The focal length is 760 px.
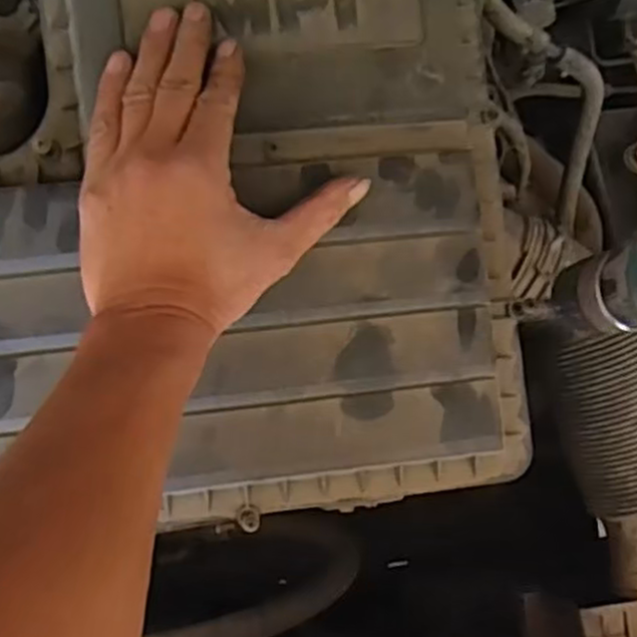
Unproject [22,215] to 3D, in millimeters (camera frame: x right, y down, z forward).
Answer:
(-158, -55, 399)

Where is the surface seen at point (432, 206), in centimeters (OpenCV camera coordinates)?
(6.4, -6.3, 43.5)

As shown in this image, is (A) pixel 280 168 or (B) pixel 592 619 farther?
(B) pixel 592 619

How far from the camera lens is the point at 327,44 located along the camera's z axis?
16.86 inches

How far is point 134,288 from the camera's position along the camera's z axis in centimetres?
36.9

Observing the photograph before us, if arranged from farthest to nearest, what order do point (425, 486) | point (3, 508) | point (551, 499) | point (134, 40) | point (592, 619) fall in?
point (551, 499) → point (592, 619) → point (425, 486) → point (134, 40) → point (3, 508)

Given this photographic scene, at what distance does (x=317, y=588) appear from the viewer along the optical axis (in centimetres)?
56.0

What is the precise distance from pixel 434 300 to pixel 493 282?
52mm

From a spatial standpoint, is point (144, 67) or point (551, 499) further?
point (551, 499)

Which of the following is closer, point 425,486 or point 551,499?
point 425,486

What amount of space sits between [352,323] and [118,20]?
207mm

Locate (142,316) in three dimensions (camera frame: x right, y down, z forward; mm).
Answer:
(-82, -1, 350)

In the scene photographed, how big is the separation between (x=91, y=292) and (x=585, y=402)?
327 millimetres

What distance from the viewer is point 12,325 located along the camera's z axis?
1.320ft

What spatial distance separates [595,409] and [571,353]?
0.041m

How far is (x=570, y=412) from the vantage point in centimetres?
52.1

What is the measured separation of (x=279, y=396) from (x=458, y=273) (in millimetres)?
124

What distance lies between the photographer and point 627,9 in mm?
744

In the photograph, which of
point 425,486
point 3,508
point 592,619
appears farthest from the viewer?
point 592,619

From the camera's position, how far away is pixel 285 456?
1.396ft

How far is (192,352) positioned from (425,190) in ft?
0.557

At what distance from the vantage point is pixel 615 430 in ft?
1.663

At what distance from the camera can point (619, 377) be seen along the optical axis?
19.78 inches
